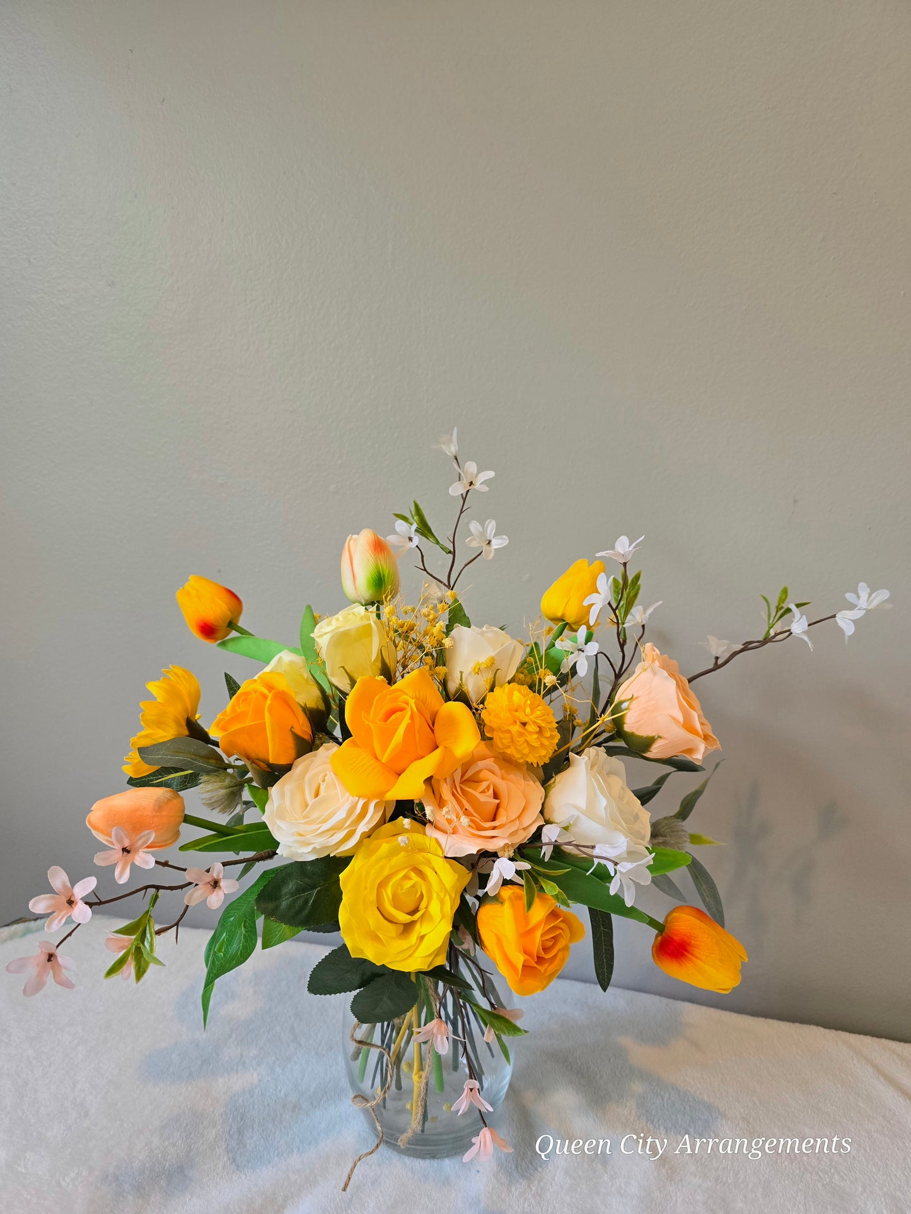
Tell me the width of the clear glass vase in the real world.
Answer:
About 112 mm
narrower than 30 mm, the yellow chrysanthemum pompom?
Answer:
Nope
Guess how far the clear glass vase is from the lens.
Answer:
About 540 mm
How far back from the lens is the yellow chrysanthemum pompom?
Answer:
About 445 mm
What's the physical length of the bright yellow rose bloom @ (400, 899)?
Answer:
About 86 mm
